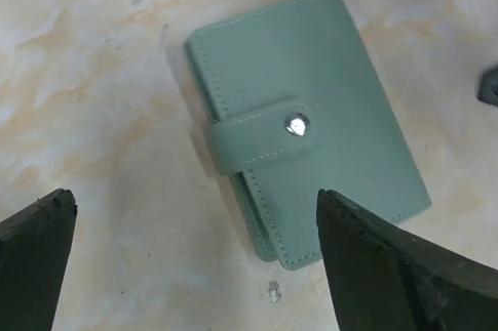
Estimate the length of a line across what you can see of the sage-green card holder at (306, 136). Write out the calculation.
Real span ~ 7.8 cm
Opposite edges: (215, 163), (382, 91)
Span in the image = sqrt((382 - 215)**2 + (163 - 91)**2) = 182 px
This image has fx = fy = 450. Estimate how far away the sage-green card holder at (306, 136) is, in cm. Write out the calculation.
Distance = focal length * real span / span in the image = 450 * 7.8 / 182 = 19.3 cm
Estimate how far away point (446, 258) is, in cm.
8.9
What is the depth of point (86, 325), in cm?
18.0
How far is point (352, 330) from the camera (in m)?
0.116
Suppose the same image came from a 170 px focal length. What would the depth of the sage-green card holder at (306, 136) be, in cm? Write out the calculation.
Distance = focal length * real span / span in the image = 170 * 7.8 / 182 = 7.3 cm
